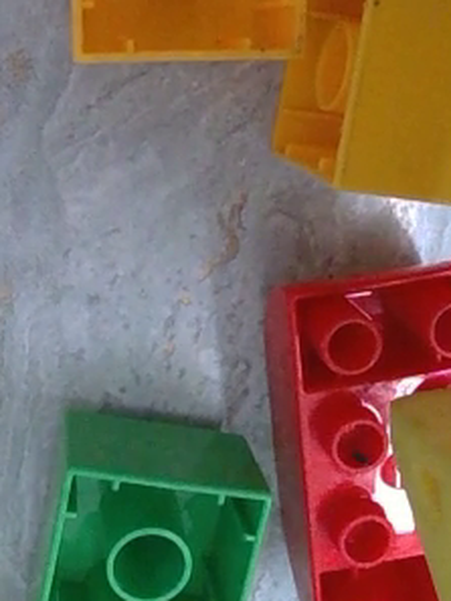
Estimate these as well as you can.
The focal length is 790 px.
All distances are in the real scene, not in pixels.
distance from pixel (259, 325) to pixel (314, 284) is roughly 0.02 m
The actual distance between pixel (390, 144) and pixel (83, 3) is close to 0.04 m.
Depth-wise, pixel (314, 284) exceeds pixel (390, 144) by 0.02 m.
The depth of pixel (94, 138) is 0.13 m.
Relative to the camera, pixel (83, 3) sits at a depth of 0.10 m.
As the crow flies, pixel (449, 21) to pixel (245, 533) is 0.08 m.
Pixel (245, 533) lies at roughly 0.13 m from the camera.
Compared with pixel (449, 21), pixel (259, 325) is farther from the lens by 0.04 m.
